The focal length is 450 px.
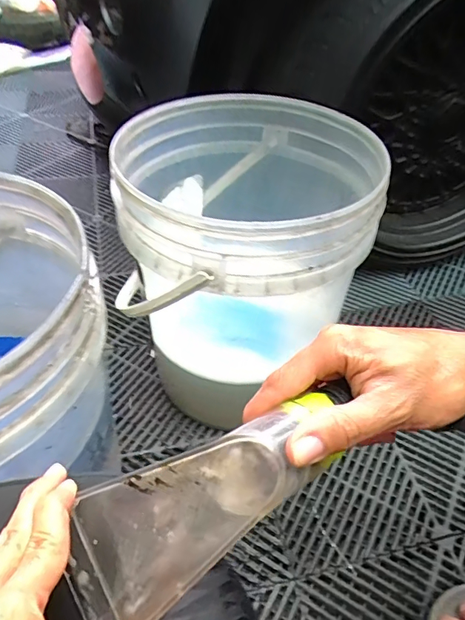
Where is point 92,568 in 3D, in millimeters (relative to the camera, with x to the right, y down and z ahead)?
(-81, 149, 262)

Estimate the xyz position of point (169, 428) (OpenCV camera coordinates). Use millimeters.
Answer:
(-93, 177, 679)

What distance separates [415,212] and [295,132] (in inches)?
17.10

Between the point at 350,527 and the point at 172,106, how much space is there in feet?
1.88

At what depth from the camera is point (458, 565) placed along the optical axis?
55.8 centimetres

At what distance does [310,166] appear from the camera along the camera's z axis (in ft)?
2.11

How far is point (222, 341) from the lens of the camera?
0.62 metres

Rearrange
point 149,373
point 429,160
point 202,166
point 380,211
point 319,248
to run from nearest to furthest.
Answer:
point 319,248, point 380,211, point 202,166, point 149,373, point 429,160

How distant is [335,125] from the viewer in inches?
22.62

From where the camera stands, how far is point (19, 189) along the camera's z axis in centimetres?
43.5

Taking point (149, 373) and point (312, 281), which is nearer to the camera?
point (312, 281)

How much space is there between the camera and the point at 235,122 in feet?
1.98

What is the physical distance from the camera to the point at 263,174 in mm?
654

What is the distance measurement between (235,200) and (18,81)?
48.21 inches

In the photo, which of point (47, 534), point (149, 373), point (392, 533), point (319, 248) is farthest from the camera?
point (149, 373)

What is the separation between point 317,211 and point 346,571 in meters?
0.47

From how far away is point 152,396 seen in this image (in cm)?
70.9

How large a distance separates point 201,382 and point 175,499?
1.130ft

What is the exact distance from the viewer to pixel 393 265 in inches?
36.03

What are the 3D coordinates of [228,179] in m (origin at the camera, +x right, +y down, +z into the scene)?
(-0.006, -0.194, 0.675)

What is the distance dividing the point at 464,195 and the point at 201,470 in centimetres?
91.2

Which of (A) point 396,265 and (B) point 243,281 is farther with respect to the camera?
(A) point 396,265

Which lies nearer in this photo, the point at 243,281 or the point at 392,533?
the point at 243,281
